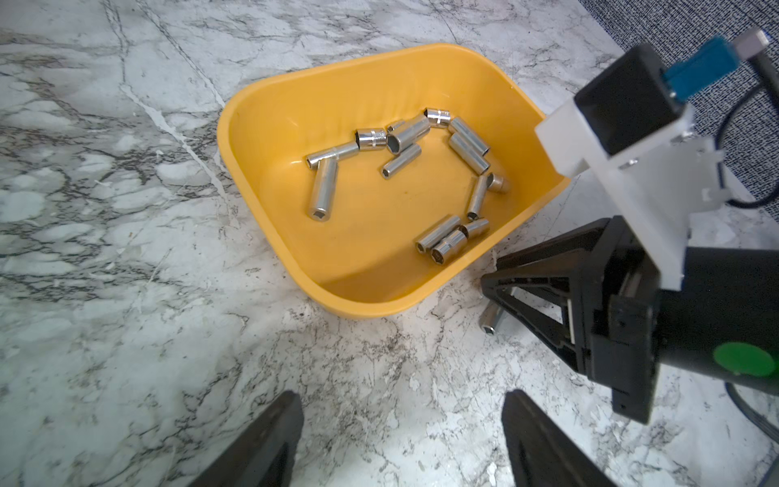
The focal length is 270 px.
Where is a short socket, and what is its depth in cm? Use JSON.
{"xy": [369, 137], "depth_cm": 23.2}
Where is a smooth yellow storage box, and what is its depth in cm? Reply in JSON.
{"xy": [353, 259], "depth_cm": 20.0}
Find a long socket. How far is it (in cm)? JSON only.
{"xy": [409, 154], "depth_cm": 24.0}
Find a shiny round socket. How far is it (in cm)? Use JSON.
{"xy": [499, 185], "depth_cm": 25.5}
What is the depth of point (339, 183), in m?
0.22
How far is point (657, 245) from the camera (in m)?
0.11
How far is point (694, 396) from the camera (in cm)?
23.3
